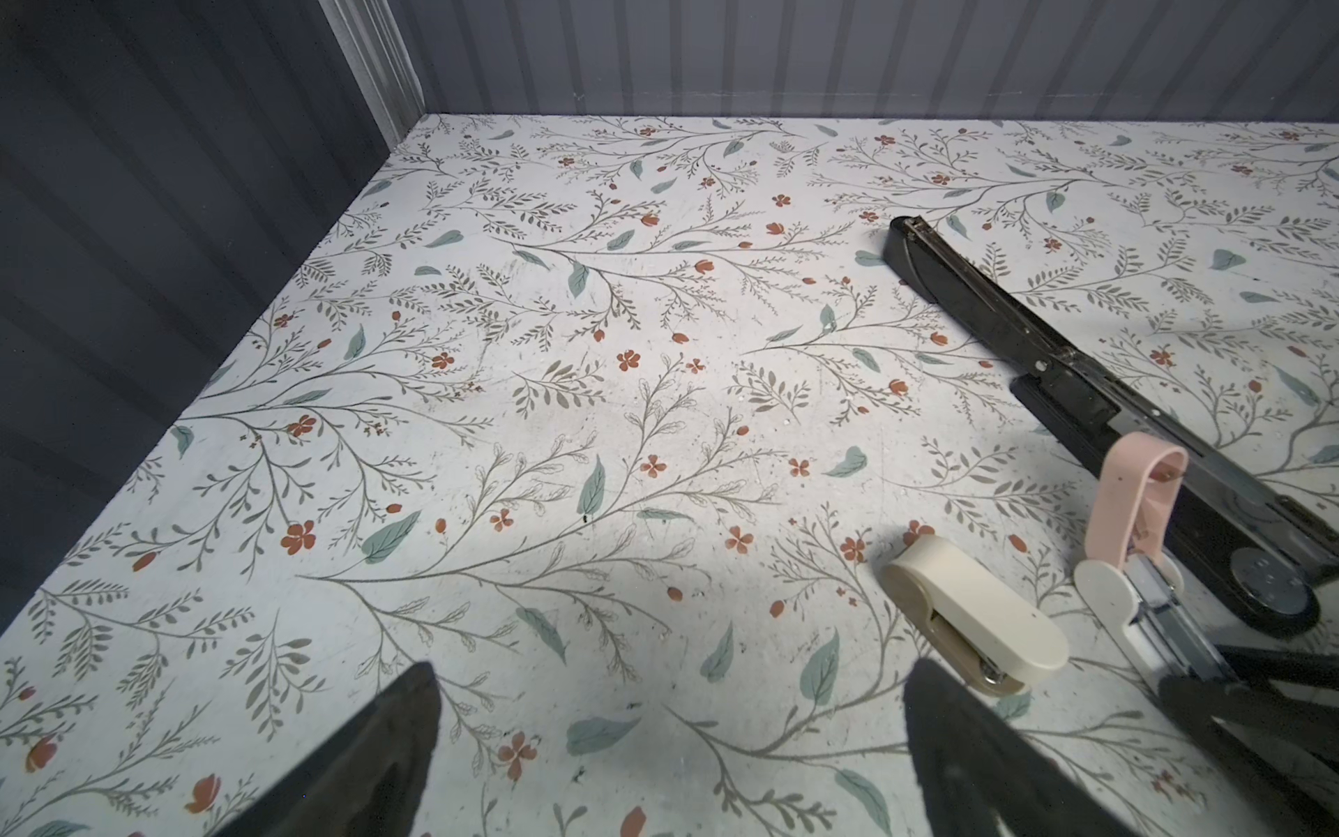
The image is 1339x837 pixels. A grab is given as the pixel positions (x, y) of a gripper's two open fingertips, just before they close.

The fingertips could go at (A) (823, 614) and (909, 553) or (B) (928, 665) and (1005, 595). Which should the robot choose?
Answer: B

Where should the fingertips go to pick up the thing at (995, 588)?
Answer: [[888, 538], [1029, 709]]

